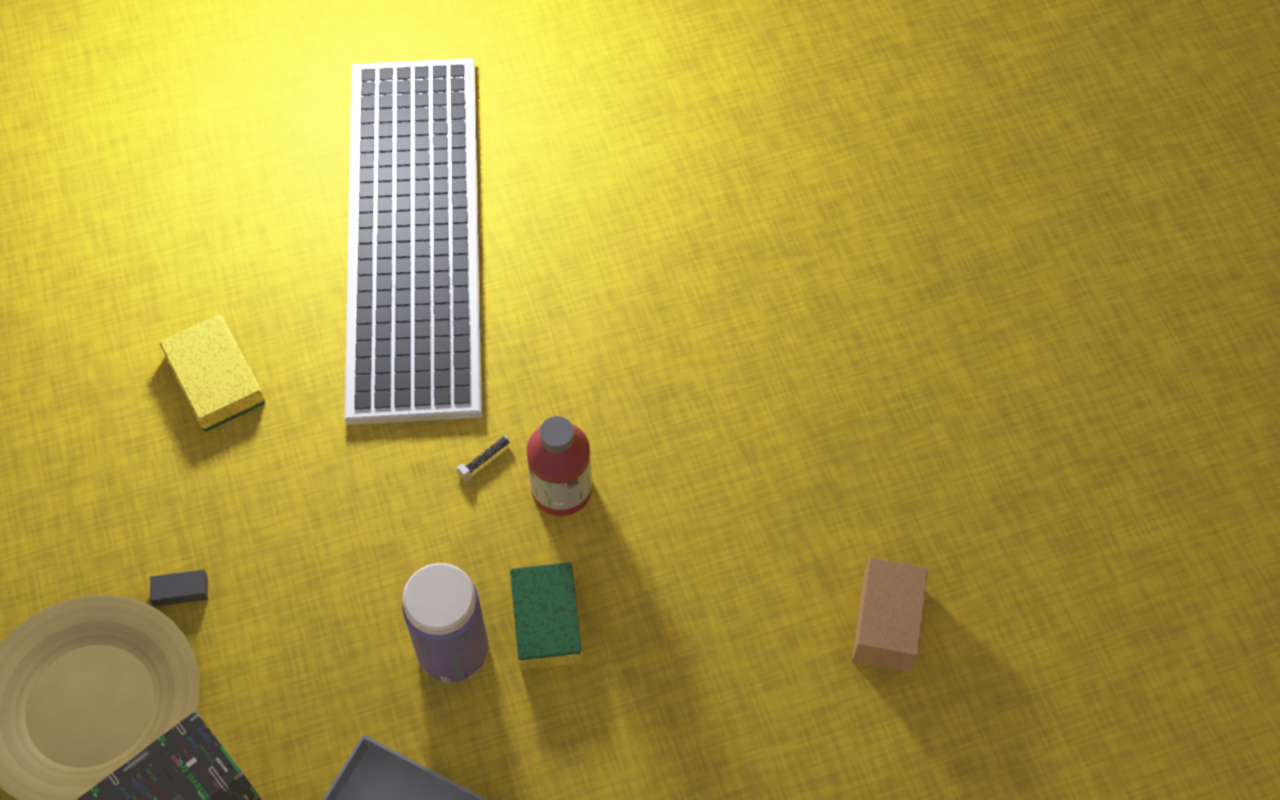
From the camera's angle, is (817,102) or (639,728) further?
(817,102)

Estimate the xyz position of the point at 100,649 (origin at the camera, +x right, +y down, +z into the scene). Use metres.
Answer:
(-0.482, 0.223, 1.524)

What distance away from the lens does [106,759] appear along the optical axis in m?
1.476

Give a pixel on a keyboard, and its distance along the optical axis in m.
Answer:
(413, 245), 1.721 m

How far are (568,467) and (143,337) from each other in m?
0.474

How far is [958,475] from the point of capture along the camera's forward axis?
1613 mm

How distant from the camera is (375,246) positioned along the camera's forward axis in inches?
67.73

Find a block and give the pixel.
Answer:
(178, 588)

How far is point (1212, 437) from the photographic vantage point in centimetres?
163.2

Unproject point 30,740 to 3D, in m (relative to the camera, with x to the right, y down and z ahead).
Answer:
(-0.530, 0.296, 1.483)

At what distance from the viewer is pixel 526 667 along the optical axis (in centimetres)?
151.3

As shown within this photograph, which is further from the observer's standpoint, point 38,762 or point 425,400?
point 425,400

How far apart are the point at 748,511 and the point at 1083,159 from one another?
1.792 feet

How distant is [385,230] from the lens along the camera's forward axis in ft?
5.663

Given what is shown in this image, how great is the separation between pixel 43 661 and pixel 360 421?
35.7 centimetres

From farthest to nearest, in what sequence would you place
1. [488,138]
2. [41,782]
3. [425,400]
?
[488,138] → [425,400] → [41,782]

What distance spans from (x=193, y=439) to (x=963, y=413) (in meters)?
0.739

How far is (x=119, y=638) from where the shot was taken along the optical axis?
5.006 feet

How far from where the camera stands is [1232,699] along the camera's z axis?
4.943 feet
